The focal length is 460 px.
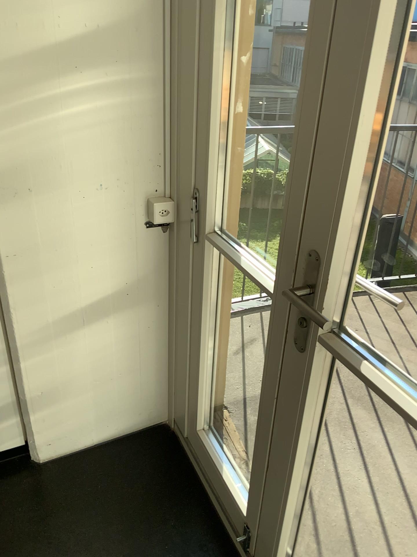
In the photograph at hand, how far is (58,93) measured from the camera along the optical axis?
1.23 metres

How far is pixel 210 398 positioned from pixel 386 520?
28.7 inches

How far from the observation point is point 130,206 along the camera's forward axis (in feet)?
4.81

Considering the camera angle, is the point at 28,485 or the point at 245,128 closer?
the point at 245,128

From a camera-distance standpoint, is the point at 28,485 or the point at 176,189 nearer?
the point at 176,189

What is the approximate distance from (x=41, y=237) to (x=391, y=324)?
5.93 feet

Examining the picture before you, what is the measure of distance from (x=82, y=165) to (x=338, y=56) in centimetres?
84

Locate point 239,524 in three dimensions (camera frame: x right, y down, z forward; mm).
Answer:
(93, 782, 1461)

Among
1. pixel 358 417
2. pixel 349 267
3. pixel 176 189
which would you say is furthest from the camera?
pixel 358 417

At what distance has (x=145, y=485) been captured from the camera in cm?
169

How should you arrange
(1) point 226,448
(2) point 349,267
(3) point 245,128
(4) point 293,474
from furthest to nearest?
1. (1) point 226,448
2. (3) point 245,128
3. (4) point 293,474
4. (2) point 349,267

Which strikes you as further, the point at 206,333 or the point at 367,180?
the point at 206,333

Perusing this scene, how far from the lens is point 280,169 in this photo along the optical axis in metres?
1.65

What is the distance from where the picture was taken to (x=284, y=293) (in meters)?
0.99

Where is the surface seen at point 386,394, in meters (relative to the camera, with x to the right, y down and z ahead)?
(0.30, 0.20, 0.79)

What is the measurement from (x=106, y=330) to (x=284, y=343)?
80 centimetres

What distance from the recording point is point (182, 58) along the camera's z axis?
125 centimetres

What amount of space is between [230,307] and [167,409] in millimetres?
503

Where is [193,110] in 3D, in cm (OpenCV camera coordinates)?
(-4, -45, 124)

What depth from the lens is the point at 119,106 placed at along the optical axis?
132cm

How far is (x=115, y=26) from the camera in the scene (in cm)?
122

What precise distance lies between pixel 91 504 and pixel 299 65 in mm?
1634

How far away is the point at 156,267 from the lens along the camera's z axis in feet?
5.28
